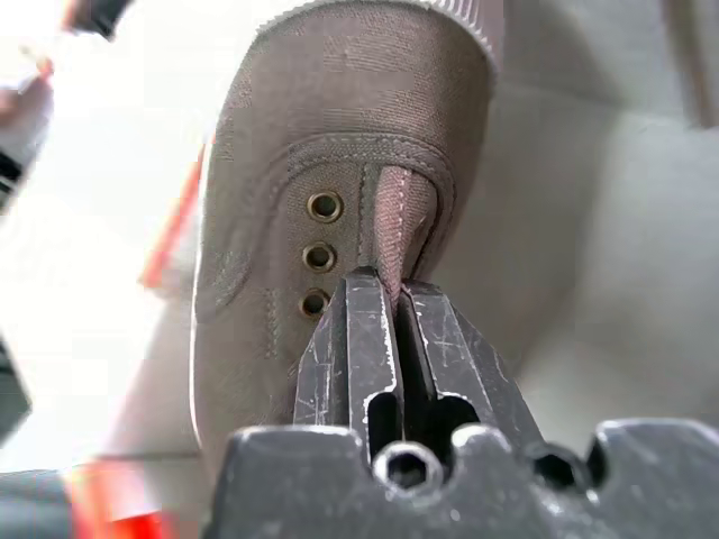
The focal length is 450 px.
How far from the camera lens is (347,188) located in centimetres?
9.9

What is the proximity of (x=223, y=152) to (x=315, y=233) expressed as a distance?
2.8 cm

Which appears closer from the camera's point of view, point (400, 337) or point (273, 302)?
point (400, 337)

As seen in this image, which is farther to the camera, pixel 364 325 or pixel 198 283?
pixel 198 283

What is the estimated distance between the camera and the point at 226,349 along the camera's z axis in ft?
0.410

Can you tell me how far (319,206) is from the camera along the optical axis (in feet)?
0.334

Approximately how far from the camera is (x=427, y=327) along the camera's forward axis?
7.3 centimetres

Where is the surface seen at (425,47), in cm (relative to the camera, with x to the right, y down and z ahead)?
(1.5, -4.5, 9.0)

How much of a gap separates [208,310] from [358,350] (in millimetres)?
68

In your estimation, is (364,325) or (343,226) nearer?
(364,325)

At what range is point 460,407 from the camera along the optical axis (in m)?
0.062

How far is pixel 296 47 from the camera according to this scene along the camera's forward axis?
0.092 metres

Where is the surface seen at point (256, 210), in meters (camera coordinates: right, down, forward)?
(-0.023, -0.014, 0.105)

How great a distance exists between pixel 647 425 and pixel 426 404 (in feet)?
0.087

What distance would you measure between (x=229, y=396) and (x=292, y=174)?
0.072m

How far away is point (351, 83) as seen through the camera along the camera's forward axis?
3.63 inches

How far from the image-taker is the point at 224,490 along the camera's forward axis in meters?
0.045

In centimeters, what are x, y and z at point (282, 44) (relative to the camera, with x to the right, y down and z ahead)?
(-1.5, -4.7, 9.3)

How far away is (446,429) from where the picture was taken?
0.210 ft

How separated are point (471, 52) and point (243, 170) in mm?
56

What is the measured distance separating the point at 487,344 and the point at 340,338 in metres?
0.024
